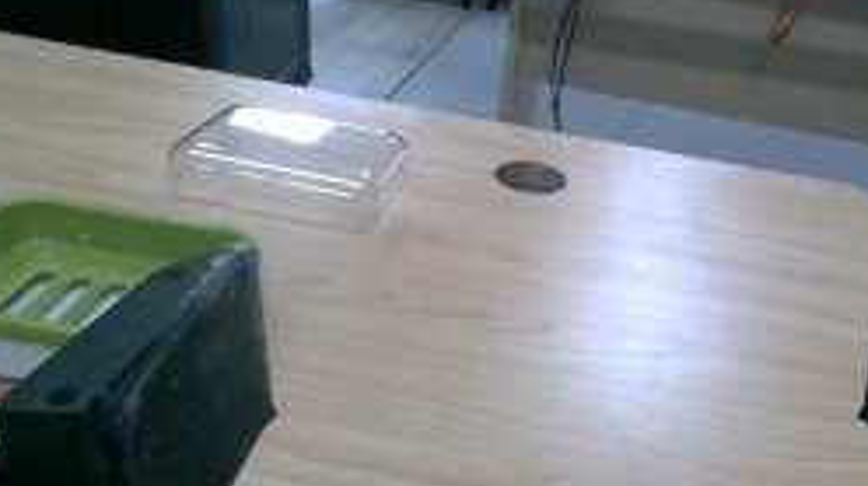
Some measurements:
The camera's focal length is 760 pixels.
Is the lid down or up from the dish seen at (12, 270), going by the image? up
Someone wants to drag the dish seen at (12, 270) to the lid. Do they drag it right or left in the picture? right
